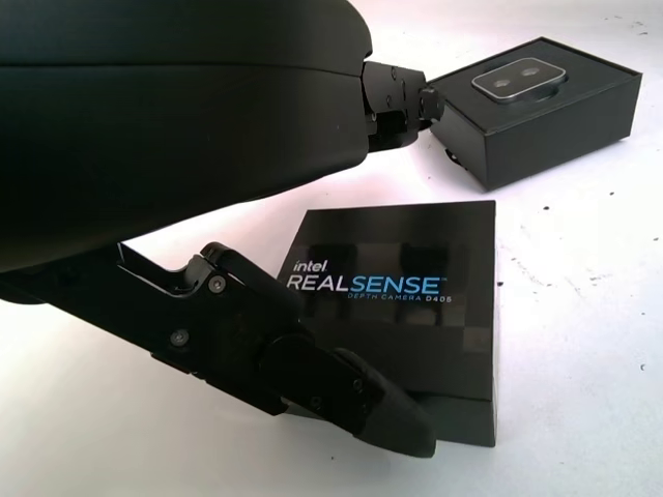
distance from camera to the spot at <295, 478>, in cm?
~14.9 centimeters
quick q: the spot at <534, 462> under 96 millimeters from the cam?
no
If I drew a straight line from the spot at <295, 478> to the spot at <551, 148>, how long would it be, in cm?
~19.9 centimeters
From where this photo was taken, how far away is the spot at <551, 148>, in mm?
~212 millimeters
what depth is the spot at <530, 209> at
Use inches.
~8.1 inches
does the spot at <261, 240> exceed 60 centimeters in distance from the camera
no
